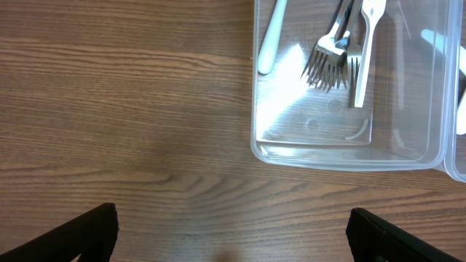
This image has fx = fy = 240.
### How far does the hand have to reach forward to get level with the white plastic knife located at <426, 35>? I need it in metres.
0.268 metres

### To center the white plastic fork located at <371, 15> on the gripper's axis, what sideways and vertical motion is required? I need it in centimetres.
Right by 17.7 centimetres, then up by 7.4 centimetres

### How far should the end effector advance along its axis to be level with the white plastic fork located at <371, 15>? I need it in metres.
0.266 metres

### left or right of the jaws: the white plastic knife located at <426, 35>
Right

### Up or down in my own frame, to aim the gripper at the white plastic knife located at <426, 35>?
Up

